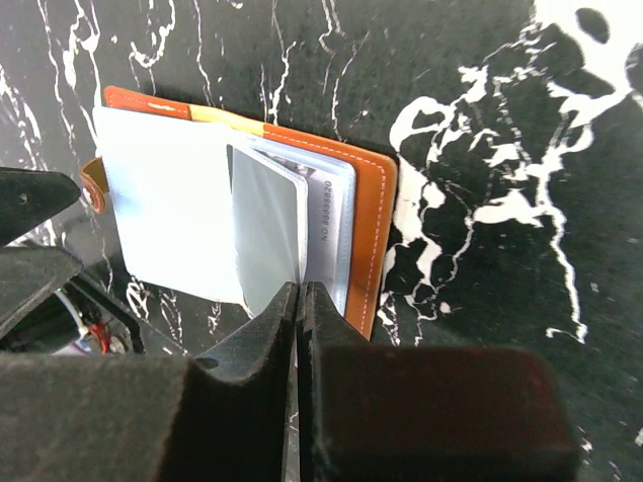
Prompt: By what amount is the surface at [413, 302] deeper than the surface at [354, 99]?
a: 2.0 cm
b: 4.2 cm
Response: a

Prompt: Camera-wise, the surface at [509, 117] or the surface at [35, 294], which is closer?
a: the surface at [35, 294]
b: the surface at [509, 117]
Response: b

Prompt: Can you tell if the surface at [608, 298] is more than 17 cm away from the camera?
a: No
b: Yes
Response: a

